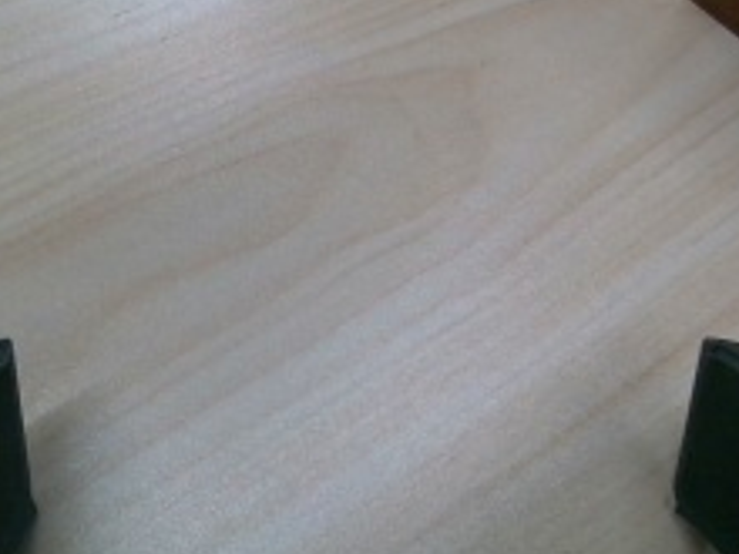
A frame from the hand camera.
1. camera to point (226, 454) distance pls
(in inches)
Approx. 4 in
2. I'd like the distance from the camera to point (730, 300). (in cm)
Approx. 12 cm
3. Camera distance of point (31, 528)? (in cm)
Approx. 9 cm
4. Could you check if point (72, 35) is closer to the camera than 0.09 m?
No
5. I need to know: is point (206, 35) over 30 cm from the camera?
No
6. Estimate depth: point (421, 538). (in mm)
Approx. 97 mm
